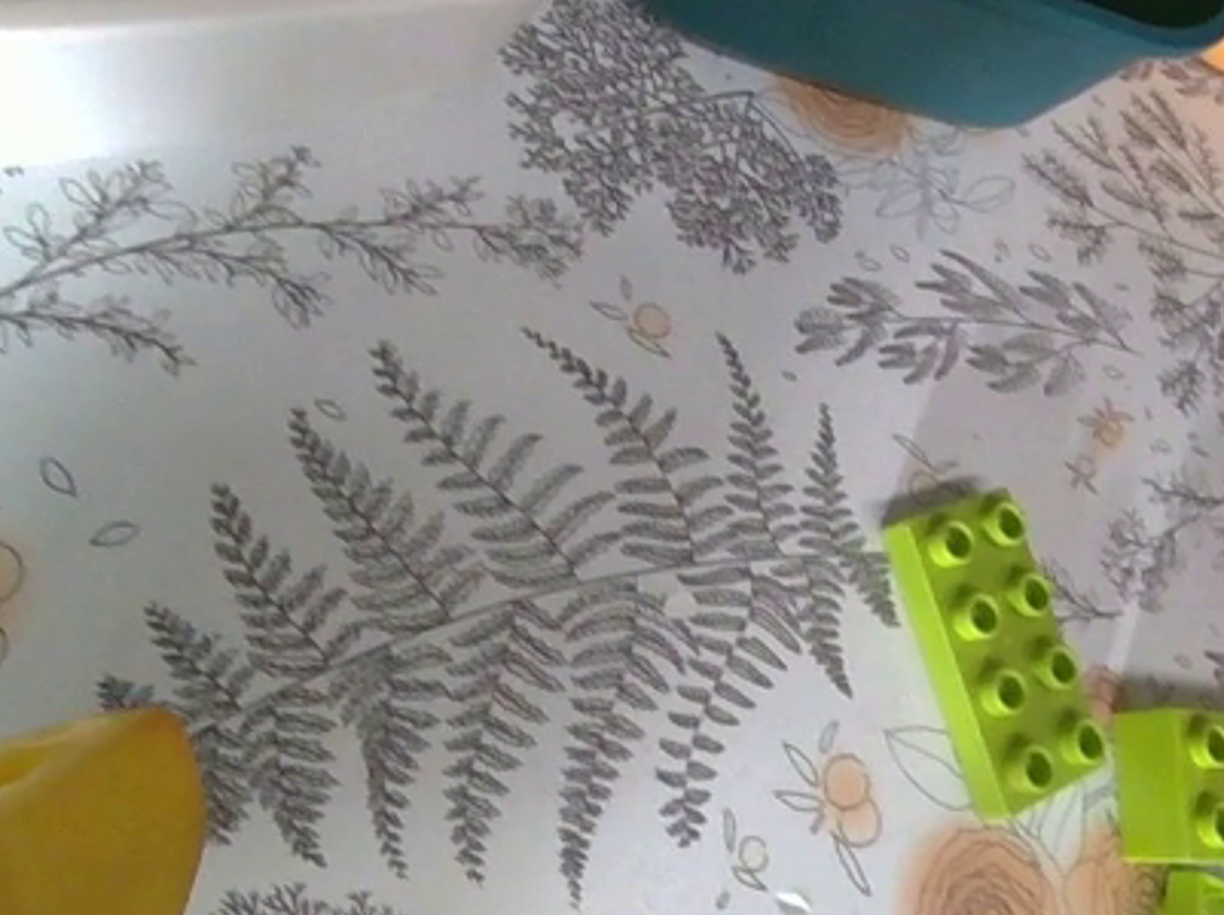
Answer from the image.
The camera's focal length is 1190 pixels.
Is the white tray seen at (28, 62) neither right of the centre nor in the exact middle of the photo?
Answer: yes
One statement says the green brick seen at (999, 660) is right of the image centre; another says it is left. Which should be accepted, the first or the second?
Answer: the first
